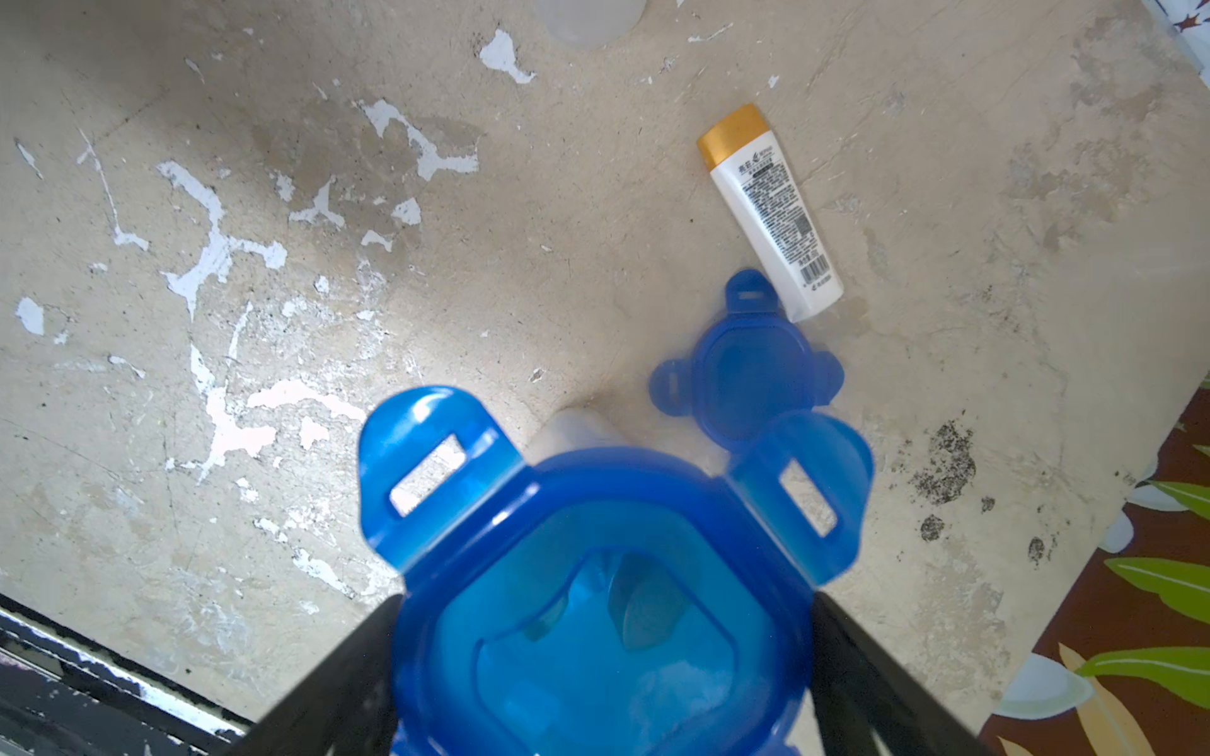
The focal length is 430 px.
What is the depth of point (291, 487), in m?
0.241
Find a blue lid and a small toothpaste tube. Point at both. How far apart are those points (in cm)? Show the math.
Blue lid: pixel (754, 373), depth ~ 27.1 cm
Small toothpaste tube: pixel (741, 150), depth ~ 24.0 cm
Gap in the image plane ~ 11.8 cm
Depth gap = 27.1 - 24.0 = 3.1 cm
Straight-line distance = sqrt(gap in the image plane**2 + depth gap**2) = sqrt(11.8**2 + 3.1**2) = 12.2 cm
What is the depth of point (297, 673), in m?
0.250
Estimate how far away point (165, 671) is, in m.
0.239
